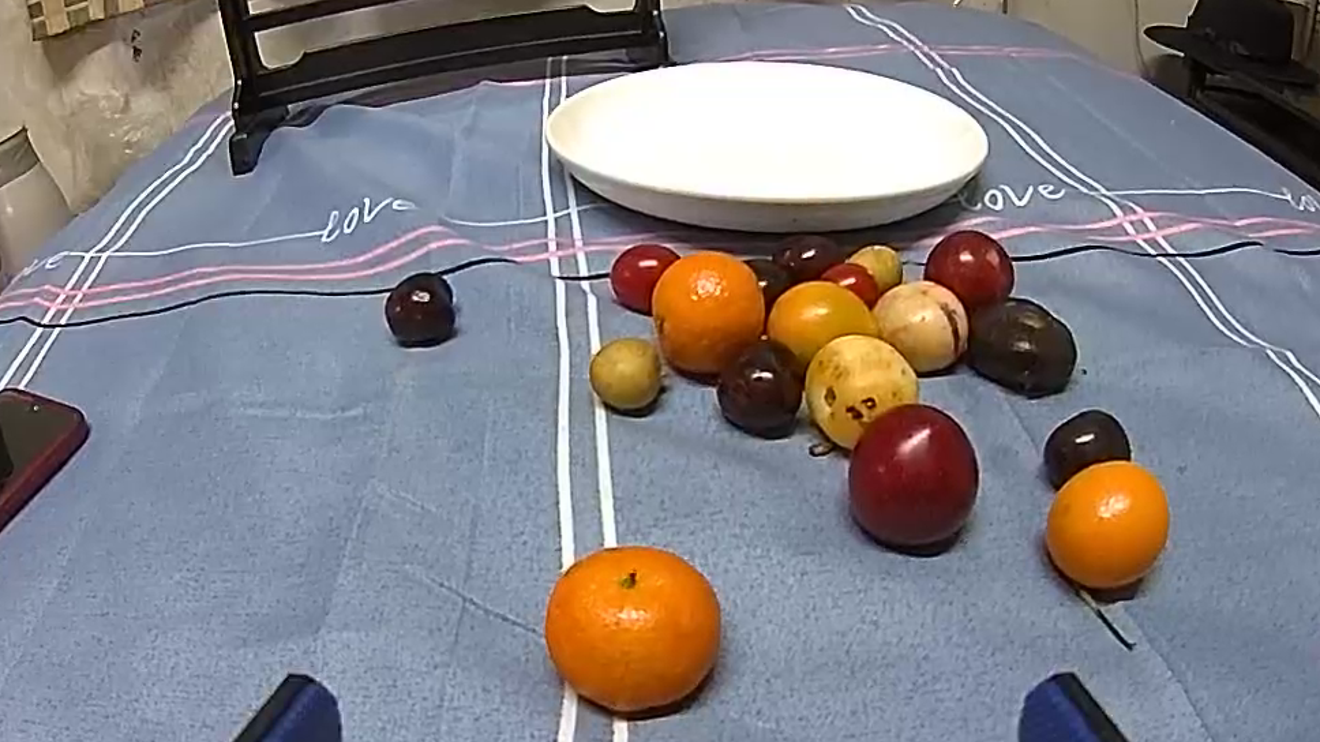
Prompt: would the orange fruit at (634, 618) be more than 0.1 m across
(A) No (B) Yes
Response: A

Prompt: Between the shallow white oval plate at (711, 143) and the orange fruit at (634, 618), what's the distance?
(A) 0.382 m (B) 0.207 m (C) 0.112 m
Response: A

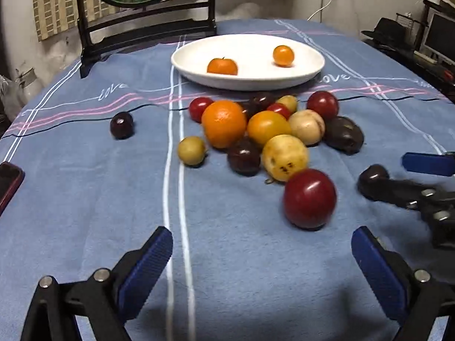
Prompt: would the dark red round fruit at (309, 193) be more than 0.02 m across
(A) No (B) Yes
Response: B

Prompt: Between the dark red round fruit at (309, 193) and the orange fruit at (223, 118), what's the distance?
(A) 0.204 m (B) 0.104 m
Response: B

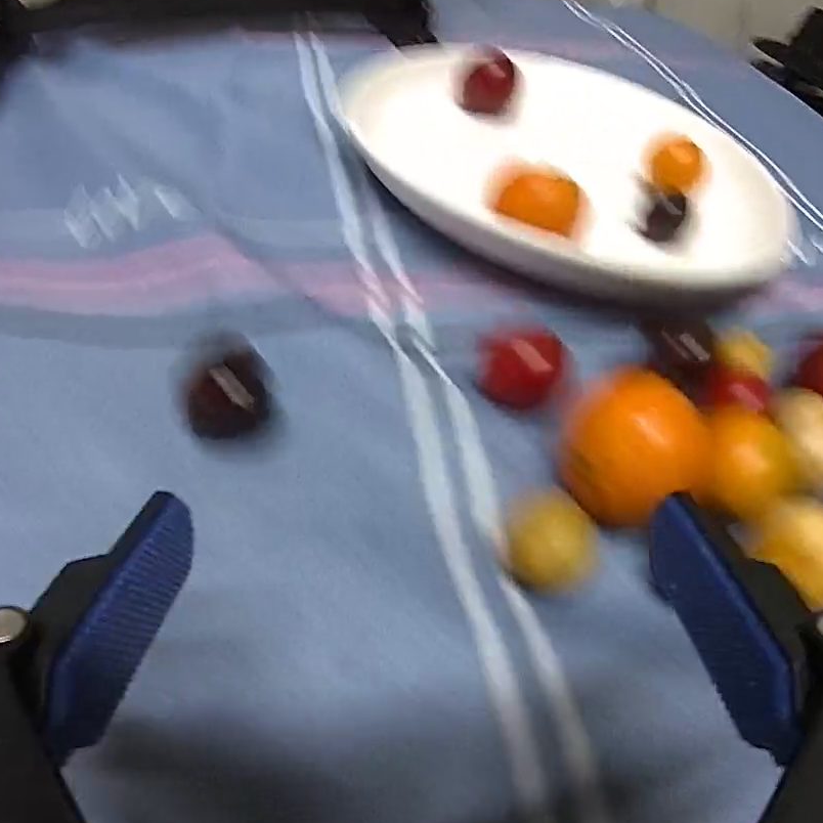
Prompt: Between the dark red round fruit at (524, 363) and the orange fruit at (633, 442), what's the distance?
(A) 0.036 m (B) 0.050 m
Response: B

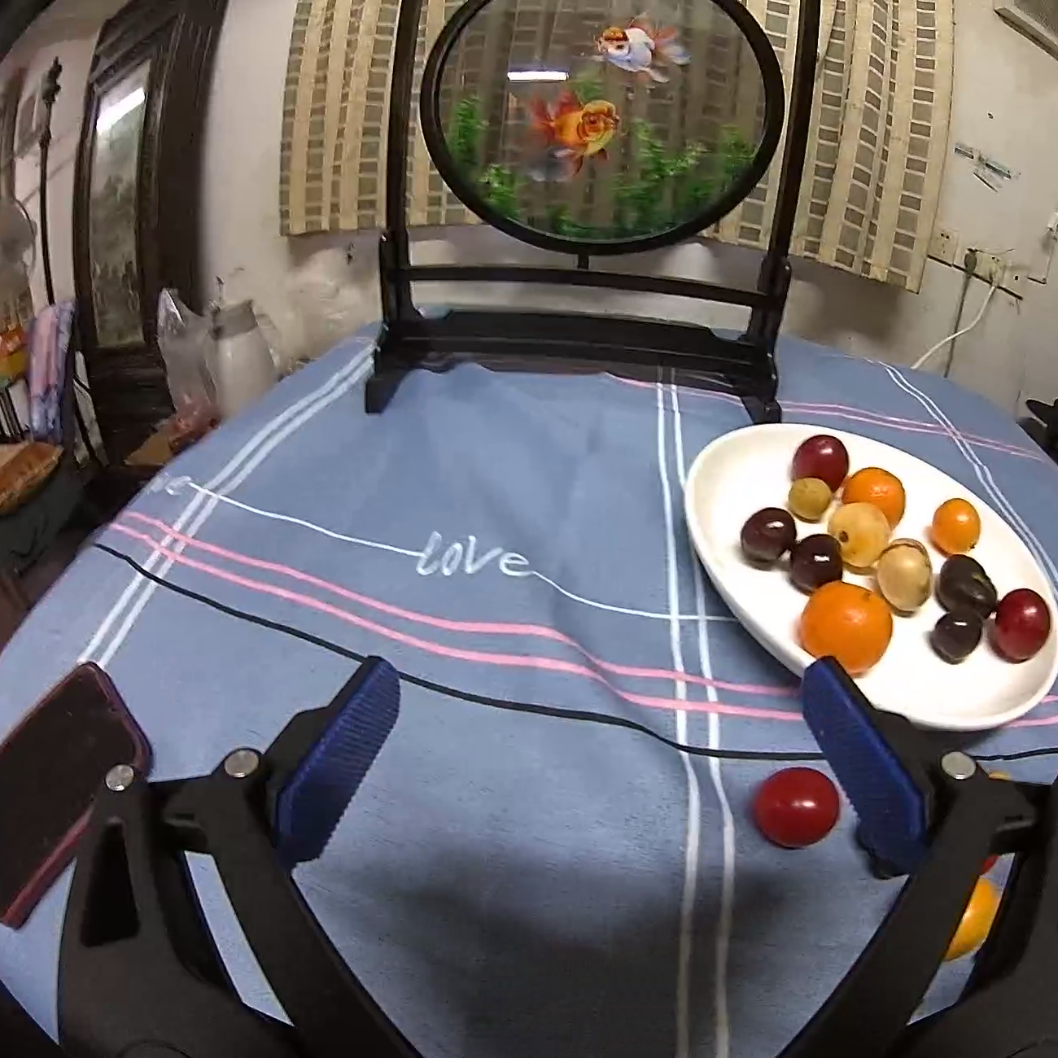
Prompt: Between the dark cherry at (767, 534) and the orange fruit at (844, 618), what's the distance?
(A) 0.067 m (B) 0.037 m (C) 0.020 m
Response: A

